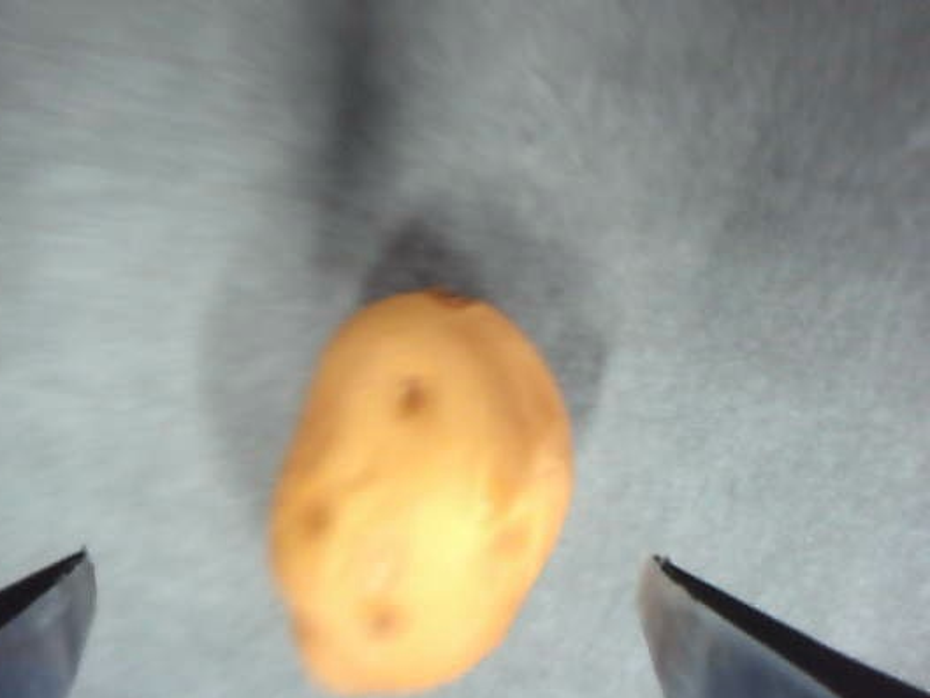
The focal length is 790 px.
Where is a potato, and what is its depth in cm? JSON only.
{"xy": [424, 491], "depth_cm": 16.1}
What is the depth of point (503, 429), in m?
0.160
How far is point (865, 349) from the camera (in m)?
0.201
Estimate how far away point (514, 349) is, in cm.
16.7
